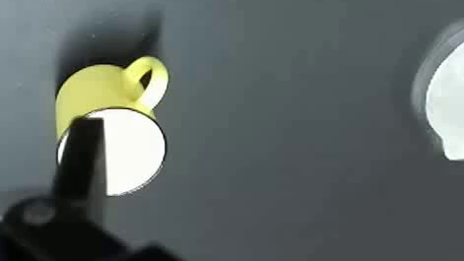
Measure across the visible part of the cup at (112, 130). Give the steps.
Actual size ≈ 11.7 cm
Edge pixels: (112, 65), (112, 195)
Apparent size = 195 − 65 = 130 px
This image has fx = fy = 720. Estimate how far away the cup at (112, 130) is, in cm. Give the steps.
Distance from the camera = focal length × actual size / apparent size = 720 × 11.7 / 130 = 64.8 cm
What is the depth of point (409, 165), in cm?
82.8
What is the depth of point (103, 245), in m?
0.105
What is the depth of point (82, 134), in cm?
14.8
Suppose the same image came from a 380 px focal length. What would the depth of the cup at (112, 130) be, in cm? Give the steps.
Distance from the camera = focal length × actual size / apparent size = 380 × 11.7 / 130 = 34.2 cm
